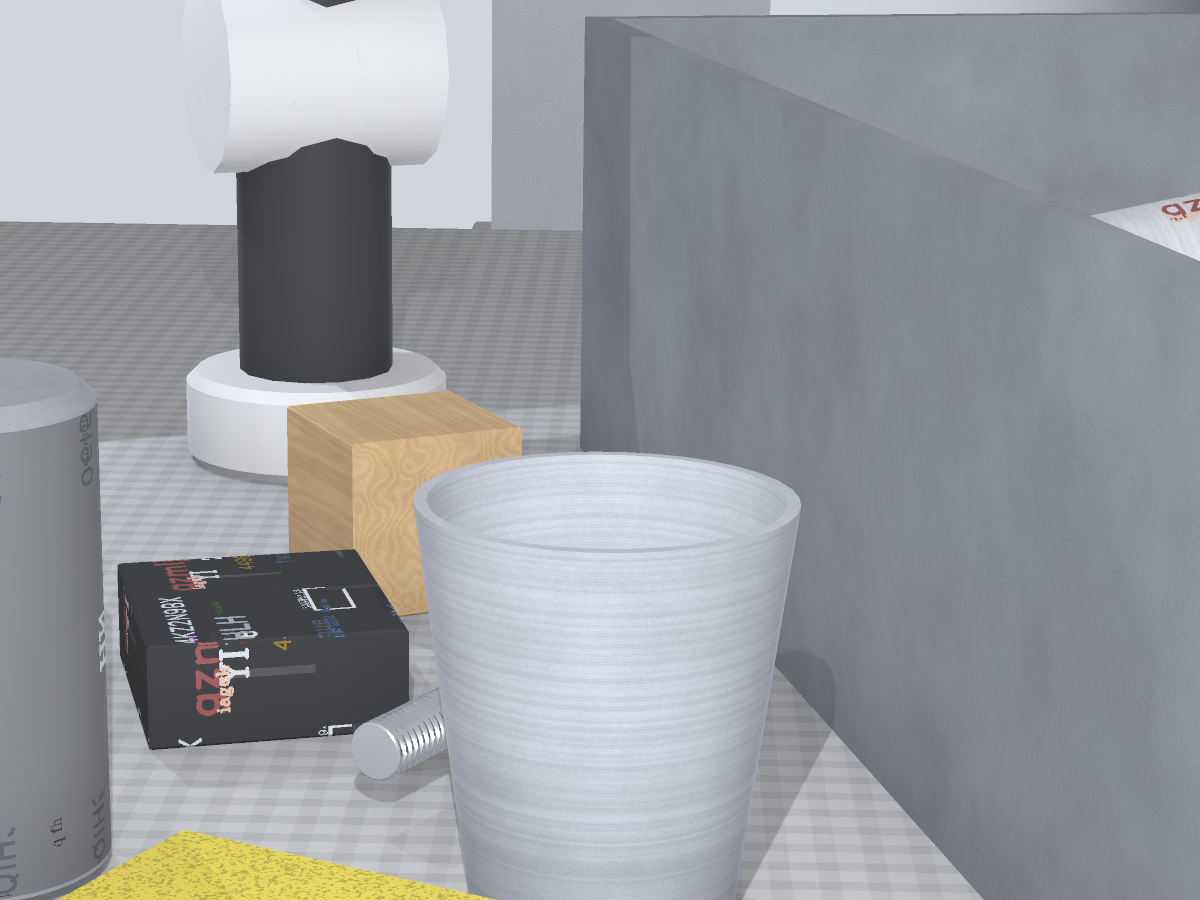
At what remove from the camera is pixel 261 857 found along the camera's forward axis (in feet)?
2.032

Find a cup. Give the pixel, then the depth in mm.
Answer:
[604,666], 604 mm

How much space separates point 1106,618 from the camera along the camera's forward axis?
1.930 feet

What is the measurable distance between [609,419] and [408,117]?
136mm

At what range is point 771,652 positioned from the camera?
2.073 ft

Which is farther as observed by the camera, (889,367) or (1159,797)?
(889,367)

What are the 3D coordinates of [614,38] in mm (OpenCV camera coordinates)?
(5, -151, 1014)

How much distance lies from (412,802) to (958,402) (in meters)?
0.180

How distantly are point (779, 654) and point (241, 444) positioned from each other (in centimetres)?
28.6

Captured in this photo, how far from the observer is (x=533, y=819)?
2.039ft

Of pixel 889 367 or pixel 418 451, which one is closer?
pixel 889 367

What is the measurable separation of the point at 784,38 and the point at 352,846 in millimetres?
474

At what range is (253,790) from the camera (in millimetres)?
733

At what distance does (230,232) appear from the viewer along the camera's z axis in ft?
5.196

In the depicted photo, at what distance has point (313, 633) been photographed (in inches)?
30.21

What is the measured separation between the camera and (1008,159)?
110.3 centimetres

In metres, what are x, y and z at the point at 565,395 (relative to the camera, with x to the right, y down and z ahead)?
(-0.015, -0.023, 1.191)
